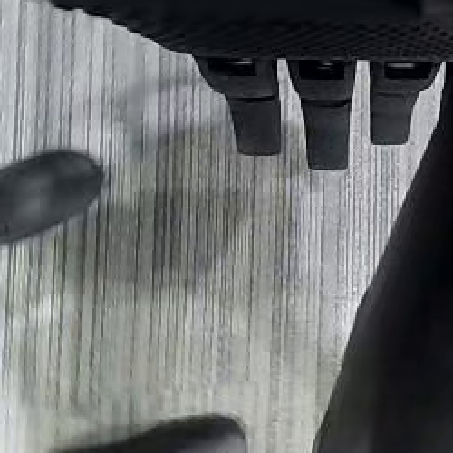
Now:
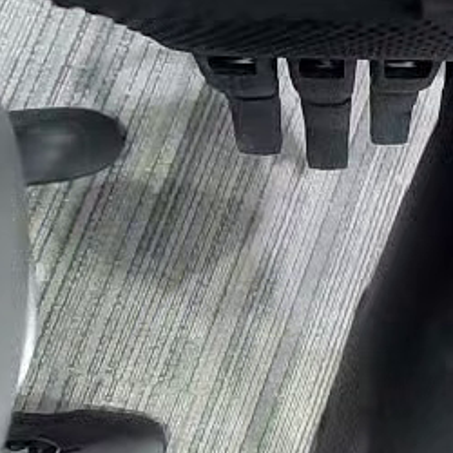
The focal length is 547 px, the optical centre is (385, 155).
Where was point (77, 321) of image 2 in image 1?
[120, 350]
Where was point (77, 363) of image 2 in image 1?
[133, 389]
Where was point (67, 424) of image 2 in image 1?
[144, 444]
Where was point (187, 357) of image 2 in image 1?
[236, 351]
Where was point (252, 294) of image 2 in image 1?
[277, 275]
